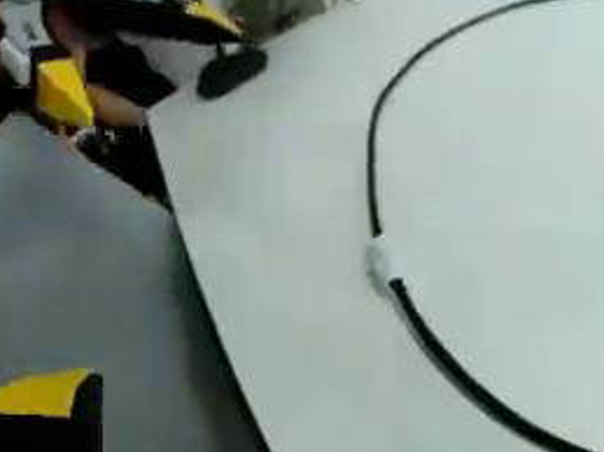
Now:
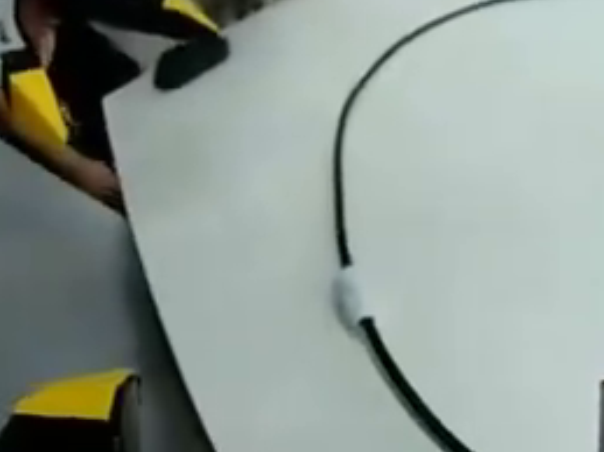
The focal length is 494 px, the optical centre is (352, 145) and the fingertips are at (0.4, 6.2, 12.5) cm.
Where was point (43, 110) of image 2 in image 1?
[71, 96]
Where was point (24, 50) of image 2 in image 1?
[51, 45]
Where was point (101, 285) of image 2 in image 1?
[148, 277]
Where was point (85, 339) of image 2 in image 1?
[132, 328]
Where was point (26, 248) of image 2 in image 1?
[74, 244]
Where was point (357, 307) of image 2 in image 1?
[387, 270]
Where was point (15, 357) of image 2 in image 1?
[65, 337]
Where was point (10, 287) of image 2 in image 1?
[62, 273]
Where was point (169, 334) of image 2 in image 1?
[216, 323]
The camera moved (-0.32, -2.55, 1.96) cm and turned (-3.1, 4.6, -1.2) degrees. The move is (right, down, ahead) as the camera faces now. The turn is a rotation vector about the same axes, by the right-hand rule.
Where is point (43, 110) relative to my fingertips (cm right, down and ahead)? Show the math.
In image 1: (71, 96)
Lens distortion: large, but it mostly cancels out here
With the camera's turn undone = (71, 96) rotated by (3.1, -4.6, 1.2) degrees = (15, 59)
Disparity in y = 59 - 110 = -51 px
Pixels from centre = 59 - 145 = -86 px
Depth = (focal length × move down - pixels from centre × move ahead) / disparity = (494 × (-2.55) - (-86) × 1.96) / (-51) = (-1259.7 - (-168.56)) / (-51) = -1091.14 / (-51) = 21.4 cm
Right of the camera ≈ -15.6 cm
Down from the camera ≈ -1.8 cm
From the fingertips = (right, down, depth) - fingertips = (-15.6, -1.8, 21.4) - (0.4, 6.2, 12.5) = (-16.0, -8.0, 8.9) cm
If I closed now, would that point be between the fingertips? no
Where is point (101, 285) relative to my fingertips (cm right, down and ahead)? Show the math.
In image 1: (148, 277)
Lens distortion: too large to triangulate
Depth ≈ 30.3 cm
Right of the camera ≈ -17.5 cm
Down from the camera ≈ 9.7 cm
From the fingertips = (right, down, depth) - fingertips = (-17.5, 9.7, 30.3) - (0.4, 6.2, 12.5) = (-17.9, 3.5, 17.8) cm
If I closed now, would that point be between the fingertips? no
